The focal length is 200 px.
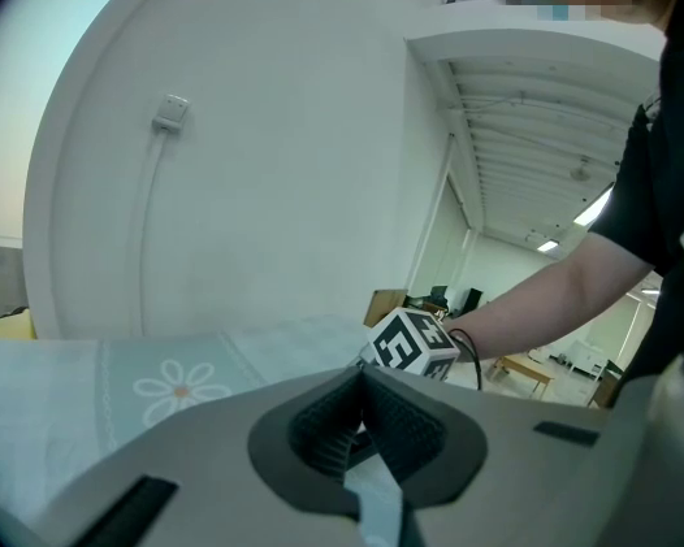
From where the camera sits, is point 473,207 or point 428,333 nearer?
point 428,333

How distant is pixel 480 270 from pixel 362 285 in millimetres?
3960

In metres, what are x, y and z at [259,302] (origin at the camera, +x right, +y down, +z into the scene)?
(-0.338, 0.117, 0.778)

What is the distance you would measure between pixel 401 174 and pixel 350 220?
544 millimetres

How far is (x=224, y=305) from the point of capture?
0.67 metres

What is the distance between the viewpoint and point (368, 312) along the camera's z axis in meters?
1.45

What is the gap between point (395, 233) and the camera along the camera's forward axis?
4.520 feet

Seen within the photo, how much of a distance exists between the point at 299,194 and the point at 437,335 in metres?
0.72

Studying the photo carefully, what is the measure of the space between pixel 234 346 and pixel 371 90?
3.870ft

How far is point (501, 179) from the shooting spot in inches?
80.24

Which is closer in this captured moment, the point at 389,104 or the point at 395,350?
the point at 395,350

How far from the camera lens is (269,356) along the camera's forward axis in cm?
40.1

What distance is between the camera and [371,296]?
4.697 feet

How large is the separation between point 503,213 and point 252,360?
4171mm

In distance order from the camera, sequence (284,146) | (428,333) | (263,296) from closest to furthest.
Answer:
(428,333), (284,146), (263,296)

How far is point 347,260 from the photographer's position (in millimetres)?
1090

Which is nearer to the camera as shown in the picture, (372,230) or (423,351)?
(423,351)

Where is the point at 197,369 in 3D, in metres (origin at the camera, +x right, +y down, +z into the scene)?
(-0.262, 0.171, 0.295)

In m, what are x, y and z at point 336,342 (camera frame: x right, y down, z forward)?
(-0.018, 0.195, 0.540)

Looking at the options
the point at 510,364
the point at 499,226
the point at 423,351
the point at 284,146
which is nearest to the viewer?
the point at 423,351

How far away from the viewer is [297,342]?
48.5 cm

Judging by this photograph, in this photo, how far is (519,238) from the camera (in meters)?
3.31

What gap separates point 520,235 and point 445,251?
2.18 m
